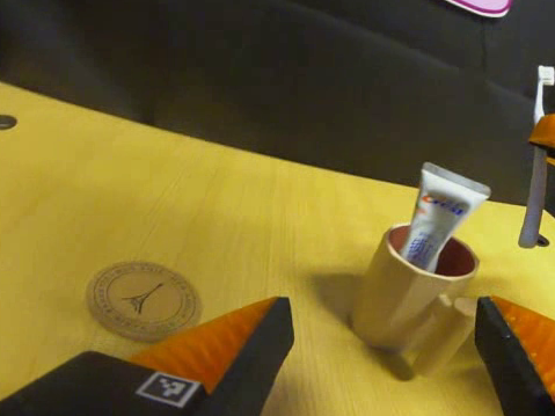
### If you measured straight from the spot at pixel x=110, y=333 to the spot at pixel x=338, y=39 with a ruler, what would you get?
Looks like 42.6 cm.

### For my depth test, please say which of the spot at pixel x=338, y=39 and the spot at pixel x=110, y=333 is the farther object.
The spot at pixel x=338, y=39 is the more distant one.

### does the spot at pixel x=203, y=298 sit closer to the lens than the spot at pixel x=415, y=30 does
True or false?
true

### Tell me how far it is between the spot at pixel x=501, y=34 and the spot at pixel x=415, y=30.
Close to 12.8 cm.

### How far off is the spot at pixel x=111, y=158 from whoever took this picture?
The spot at pixel x=111, y=158 sits about 42.0 cm away.

